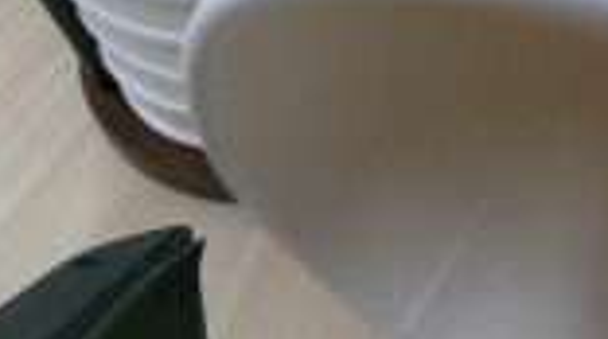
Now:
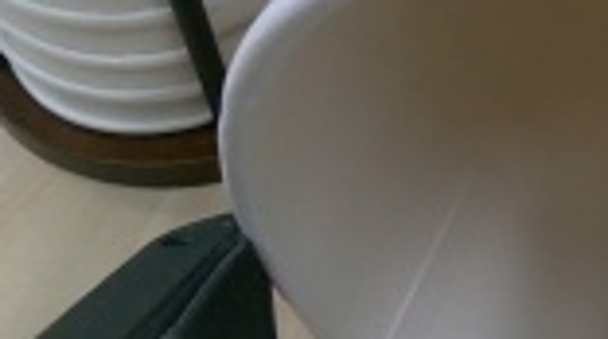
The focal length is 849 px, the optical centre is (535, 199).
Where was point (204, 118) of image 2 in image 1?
hidden
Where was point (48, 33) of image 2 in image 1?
[156, 55]
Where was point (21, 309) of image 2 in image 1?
hidden
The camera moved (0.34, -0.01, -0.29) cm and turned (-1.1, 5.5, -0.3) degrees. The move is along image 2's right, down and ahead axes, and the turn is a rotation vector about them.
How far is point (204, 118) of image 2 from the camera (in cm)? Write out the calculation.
Match in image 1: hidden, so can't triangulate
Depth ≈ 21.0 cm
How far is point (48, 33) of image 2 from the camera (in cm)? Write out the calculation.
Match in image 1: (156, 55)
Lens distortion: small
Corrected for the turn = (156, 55) rotated by (1.1, -5.5, 0.3) degrees = (53, 28)
Disparity in x = 53 - 48 = 5 px, too small to triangulate
Depth ≈ 18.3 cm
